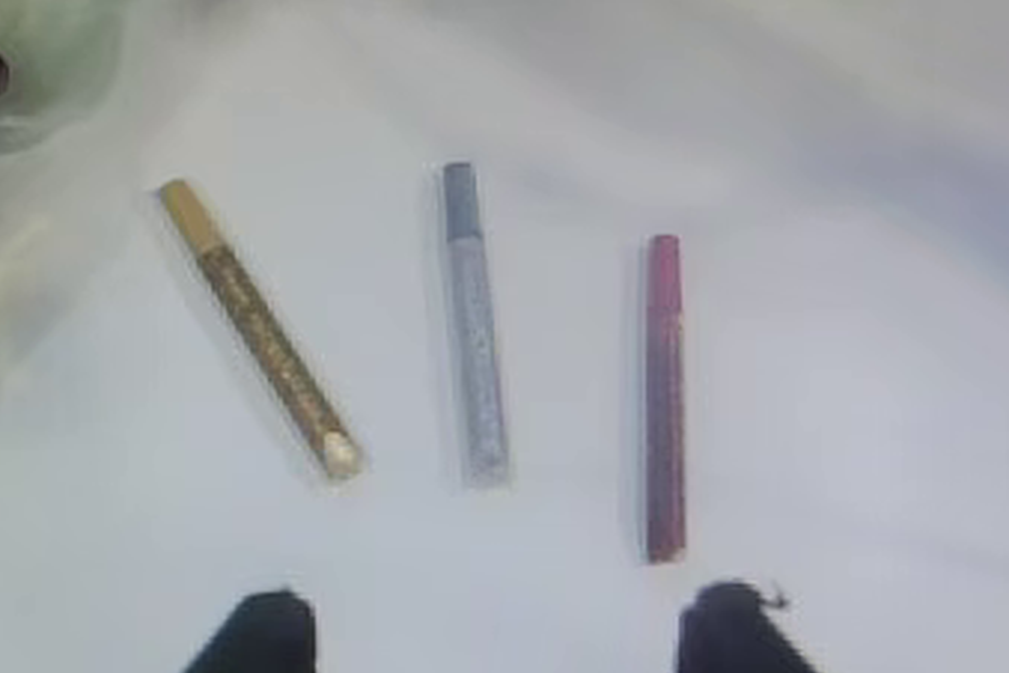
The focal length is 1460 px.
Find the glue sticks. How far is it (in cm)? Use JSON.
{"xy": [471, 358], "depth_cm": 54.2}
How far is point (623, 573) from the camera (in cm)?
52.4
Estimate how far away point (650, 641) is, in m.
0.516
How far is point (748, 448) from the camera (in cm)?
55.3
